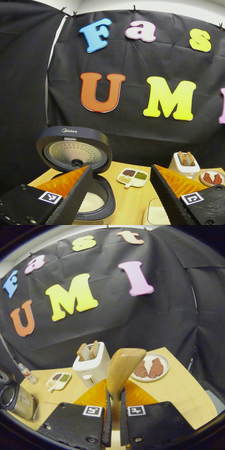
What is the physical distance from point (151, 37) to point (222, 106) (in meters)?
0.744

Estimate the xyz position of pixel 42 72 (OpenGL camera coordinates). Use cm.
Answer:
(-52.9, 33.4, -78.3)

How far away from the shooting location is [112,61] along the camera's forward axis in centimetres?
79.4

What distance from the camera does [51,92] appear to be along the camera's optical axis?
864 mm

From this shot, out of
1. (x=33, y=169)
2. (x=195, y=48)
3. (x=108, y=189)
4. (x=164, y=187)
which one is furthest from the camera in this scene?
(x=33, y=169)

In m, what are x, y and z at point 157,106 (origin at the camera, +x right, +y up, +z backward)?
(0.281, 0.046, -0.751)

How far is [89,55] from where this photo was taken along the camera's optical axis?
0.820 meters

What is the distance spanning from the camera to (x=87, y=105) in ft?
2.783

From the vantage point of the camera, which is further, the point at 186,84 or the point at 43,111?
the point at 43,111

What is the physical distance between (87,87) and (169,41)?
2.268 ft

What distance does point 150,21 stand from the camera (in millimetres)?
681

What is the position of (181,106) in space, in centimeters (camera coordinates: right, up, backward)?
(43.3, 4.4, -70.7)

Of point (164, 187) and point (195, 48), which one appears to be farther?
point (195, 48)

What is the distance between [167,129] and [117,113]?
1.128ft

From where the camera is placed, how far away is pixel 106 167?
1.213 ft

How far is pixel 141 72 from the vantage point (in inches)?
30.15

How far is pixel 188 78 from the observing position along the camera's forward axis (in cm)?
68.2

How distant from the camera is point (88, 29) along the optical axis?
2.557 feet

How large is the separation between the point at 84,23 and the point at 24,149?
1.197 metres

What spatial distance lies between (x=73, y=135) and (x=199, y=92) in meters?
0.795

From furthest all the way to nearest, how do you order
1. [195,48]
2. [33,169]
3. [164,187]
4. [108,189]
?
[33,169] → [195,48] → [108,189] → [164,187]

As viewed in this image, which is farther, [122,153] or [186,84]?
[122,153]

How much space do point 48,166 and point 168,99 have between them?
2.453ft
